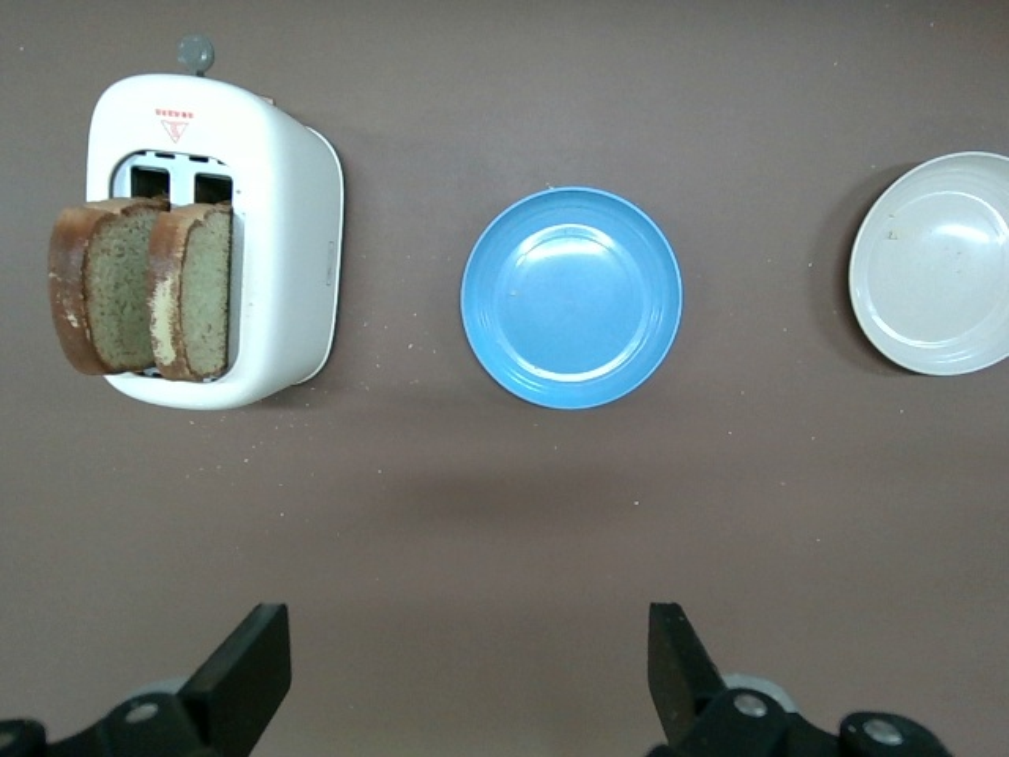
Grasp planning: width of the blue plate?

about 197 millimetres

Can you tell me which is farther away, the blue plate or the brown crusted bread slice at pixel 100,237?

the blue plate

